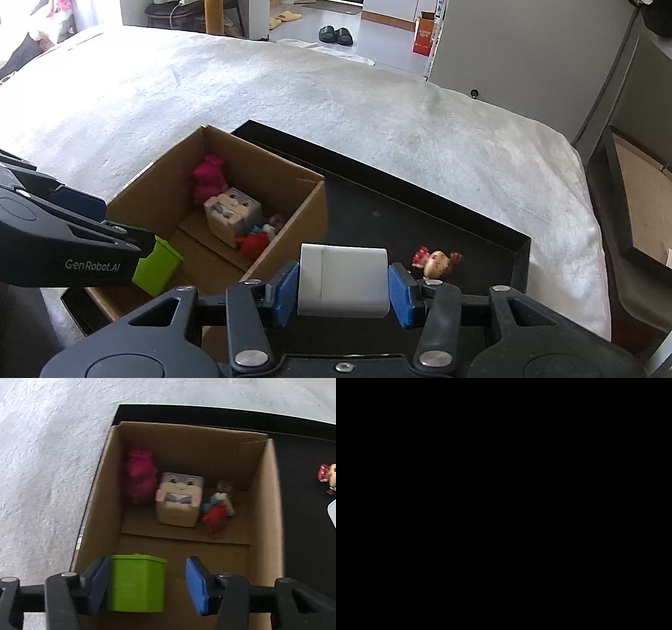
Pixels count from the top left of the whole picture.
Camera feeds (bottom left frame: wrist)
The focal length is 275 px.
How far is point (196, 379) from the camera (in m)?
0.443
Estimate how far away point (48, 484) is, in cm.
33.6
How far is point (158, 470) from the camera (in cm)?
28.4
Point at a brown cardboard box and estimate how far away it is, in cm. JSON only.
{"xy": [275, 509], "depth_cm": 20.0}
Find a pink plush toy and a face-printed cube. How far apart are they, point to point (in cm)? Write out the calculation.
Pink plush toy: pixel (139, 476), depth ≈ 25.5 cm
Face-printed cube: pixel (180, 502), depth ≈ 25.1 cm
Offset in the image plane ≈ 4.5 cm
Depth offset = 25.5 − 25.1 = 0.4 cm
Distance = √(offset in the image plane² + depth offset²) = √(4.5² + 0.4²) = 4.5 cm
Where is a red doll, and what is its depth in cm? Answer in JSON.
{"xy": [218, 509], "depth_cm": 25.9}
